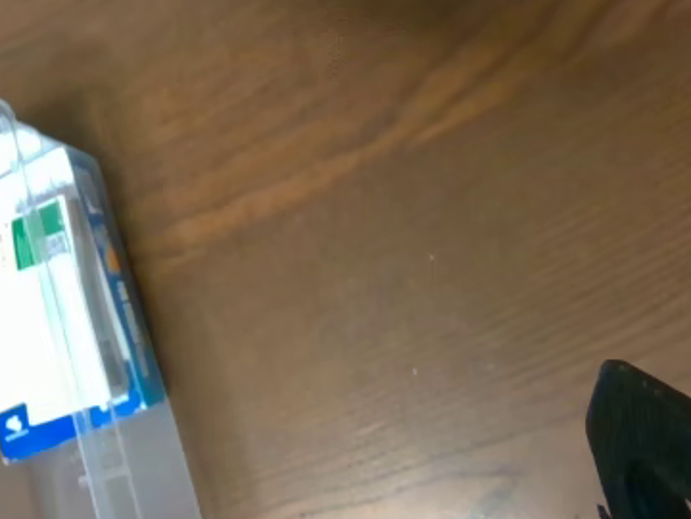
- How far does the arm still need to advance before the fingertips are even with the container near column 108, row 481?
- Close to 146 millimeters.
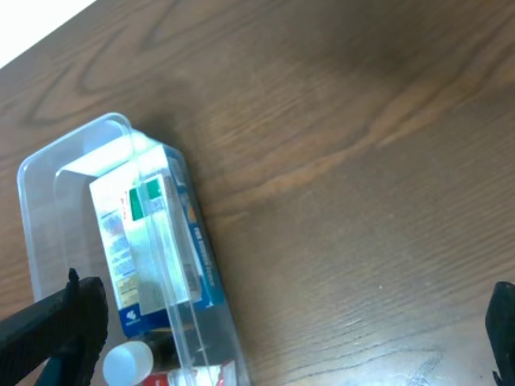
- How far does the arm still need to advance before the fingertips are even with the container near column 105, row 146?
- Close to 272 millimeters.
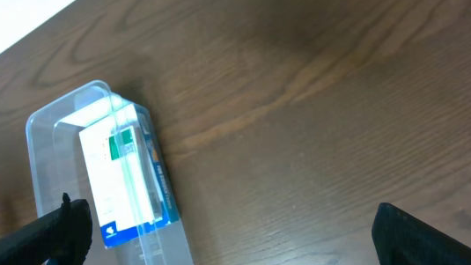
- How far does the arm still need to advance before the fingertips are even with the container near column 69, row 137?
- Close to 288 millimeters.
